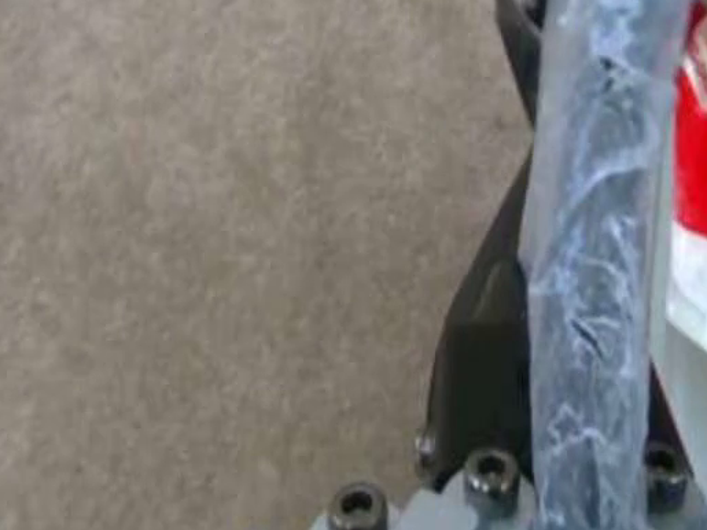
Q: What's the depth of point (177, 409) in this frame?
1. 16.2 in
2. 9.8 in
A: 1
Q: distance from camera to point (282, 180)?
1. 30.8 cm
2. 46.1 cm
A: 2
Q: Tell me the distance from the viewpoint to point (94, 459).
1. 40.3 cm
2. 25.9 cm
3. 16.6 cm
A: 1
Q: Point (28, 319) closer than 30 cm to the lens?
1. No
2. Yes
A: 1
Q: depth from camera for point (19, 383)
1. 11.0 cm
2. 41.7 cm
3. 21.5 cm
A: 2
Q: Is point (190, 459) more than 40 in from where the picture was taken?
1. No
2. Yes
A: 1
